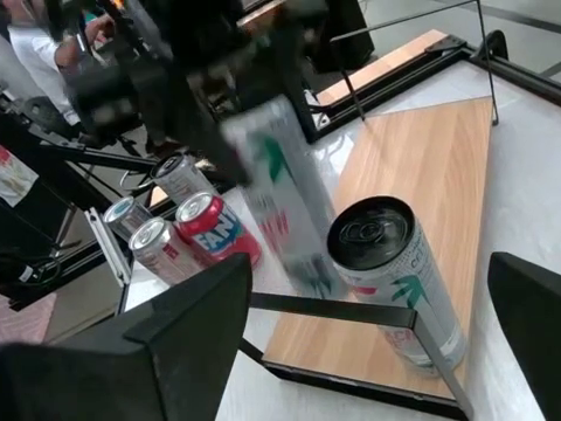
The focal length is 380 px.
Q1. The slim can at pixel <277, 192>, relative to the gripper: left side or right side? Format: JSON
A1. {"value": "left"}

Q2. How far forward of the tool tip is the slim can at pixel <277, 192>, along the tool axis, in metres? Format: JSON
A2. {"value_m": 0.134}

